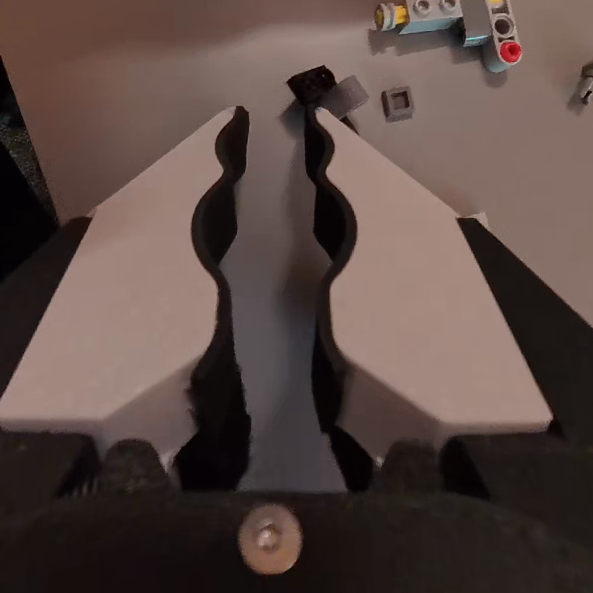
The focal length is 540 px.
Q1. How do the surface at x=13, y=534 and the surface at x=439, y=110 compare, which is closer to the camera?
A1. the surface at x=13, y=534

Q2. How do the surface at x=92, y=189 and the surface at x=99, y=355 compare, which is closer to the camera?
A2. the surface at x=99, y=355

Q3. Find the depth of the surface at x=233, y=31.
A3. 145 millimeters

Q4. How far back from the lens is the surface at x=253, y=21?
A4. 145 millimeters

